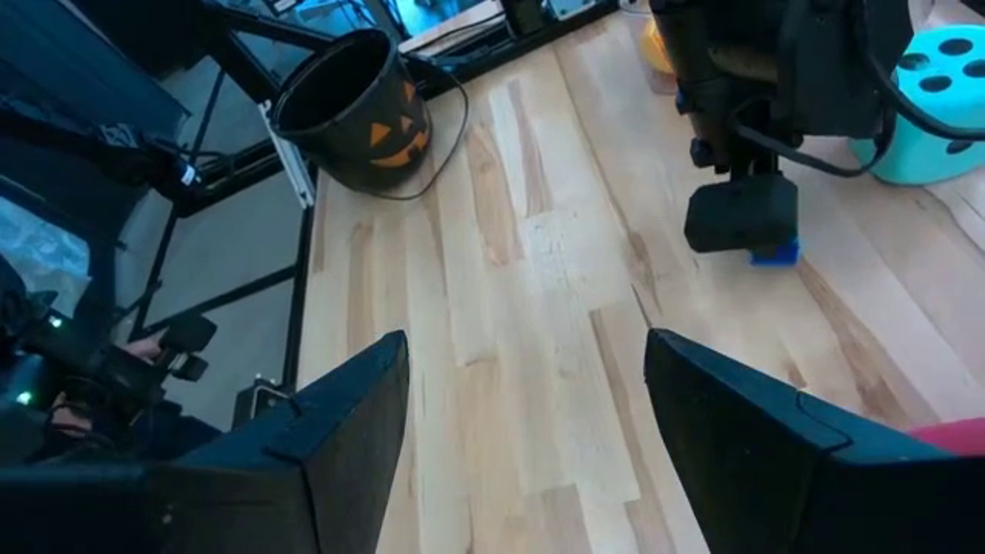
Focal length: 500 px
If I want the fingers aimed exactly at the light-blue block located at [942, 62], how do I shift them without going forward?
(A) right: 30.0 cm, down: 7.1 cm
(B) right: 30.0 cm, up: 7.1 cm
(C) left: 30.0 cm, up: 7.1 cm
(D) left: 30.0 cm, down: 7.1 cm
(B) right: 30.0 cm, up: 7.1 cm
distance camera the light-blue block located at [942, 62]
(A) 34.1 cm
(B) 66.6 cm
(A) 34.1 cm
